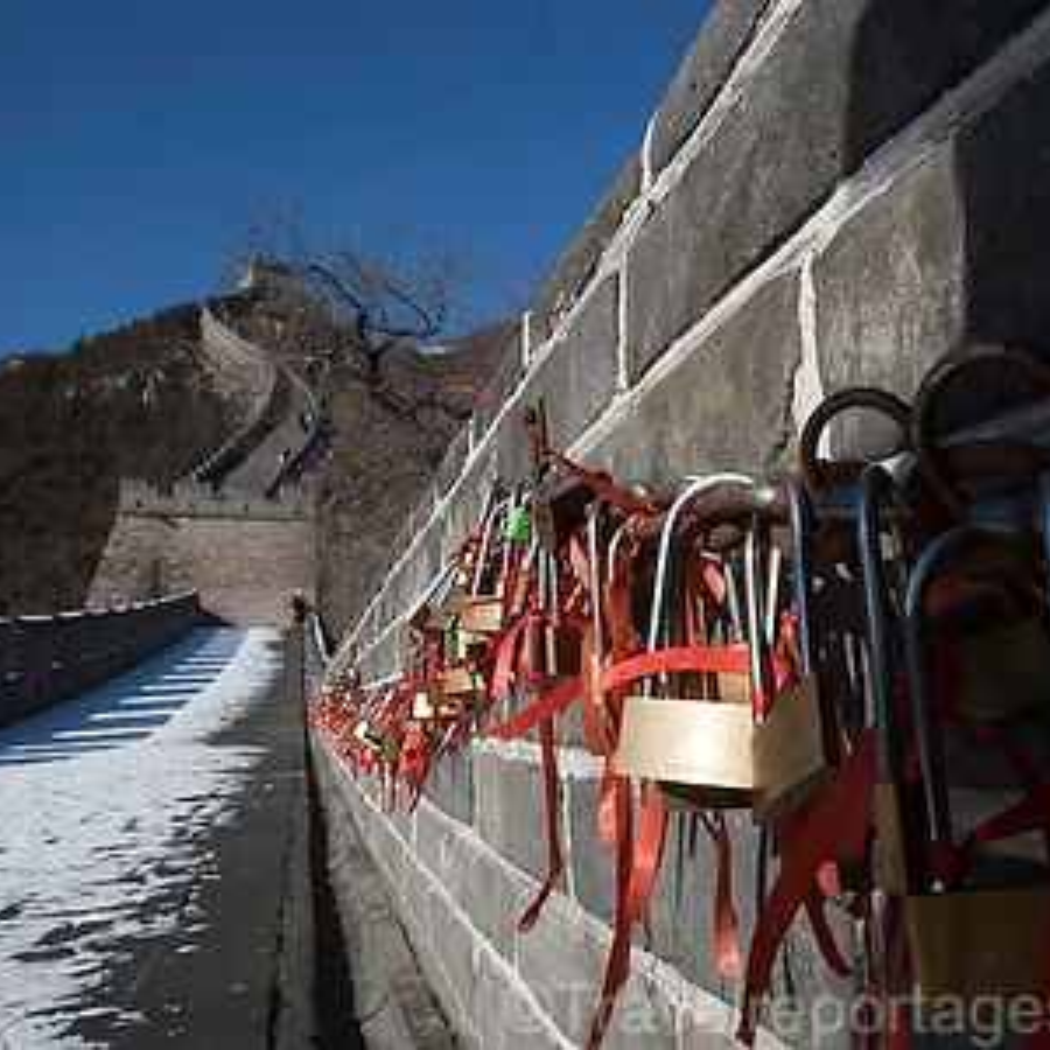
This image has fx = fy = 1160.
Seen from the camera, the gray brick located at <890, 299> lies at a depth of 371 mm.
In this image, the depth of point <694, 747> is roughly 351 mm.
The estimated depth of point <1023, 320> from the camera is 353 mm.
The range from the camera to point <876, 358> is 373 mm.
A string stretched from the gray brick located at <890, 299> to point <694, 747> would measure 154 mm.
